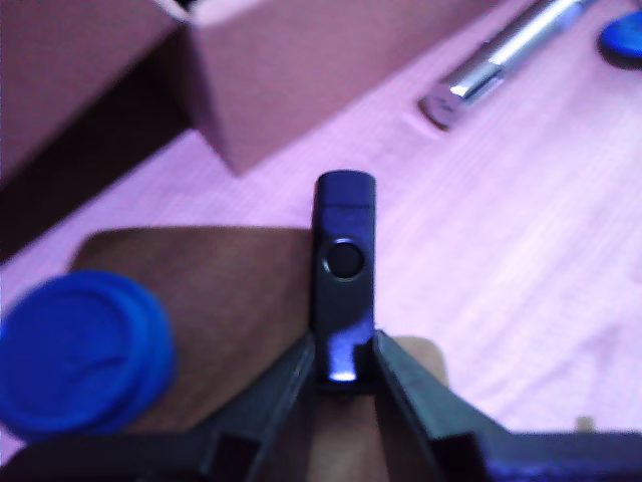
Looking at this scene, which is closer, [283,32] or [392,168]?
[283,32]

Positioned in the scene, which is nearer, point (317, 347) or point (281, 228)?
point (317, 347)

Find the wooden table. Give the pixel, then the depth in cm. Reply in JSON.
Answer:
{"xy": [502, 251], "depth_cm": 15.5}

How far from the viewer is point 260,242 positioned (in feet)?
0.490

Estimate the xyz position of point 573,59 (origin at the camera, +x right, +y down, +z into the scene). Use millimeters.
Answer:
(98, -77, 185)

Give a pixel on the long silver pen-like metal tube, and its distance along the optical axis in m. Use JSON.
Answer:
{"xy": [506, 55], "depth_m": 0.161}

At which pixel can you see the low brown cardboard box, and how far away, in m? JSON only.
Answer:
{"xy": [300, 71], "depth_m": 0.130}

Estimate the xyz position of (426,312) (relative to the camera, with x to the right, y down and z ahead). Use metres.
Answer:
(0.030, 0.020, 0.146)

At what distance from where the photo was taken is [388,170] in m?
0.162

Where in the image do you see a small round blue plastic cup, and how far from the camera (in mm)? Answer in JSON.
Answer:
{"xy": [83, 351], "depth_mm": 94}

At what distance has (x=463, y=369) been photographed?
0.141 metres

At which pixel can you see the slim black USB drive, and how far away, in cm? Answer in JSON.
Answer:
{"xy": [345, 277], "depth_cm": 13.5}

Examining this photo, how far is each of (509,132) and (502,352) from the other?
83 millimetres

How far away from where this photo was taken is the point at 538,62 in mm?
184

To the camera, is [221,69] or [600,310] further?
[600,310]

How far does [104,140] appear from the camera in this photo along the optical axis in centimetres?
15.8

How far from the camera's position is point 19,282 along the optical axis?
0.139 metres

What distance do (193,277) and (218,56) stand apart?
69 mm

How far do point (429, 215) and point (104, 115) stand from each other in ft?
0.392

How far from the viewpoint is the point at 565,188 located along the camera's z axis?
0.165 meters

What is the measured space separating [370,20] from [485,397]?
11.8 cm

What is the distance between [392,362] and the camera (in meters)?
0.109
